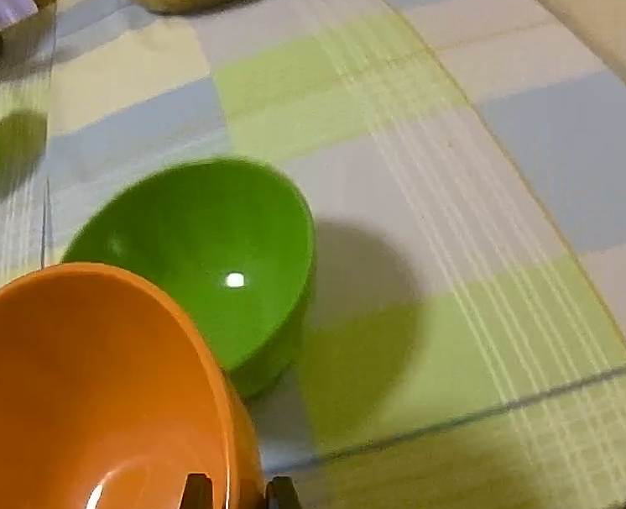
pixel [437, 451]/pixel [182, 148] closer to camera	Pixel [437, 451].
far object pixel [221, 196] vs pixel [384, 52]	Pixel [384, 52].
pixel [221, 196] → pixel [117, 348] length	185 millimeters.
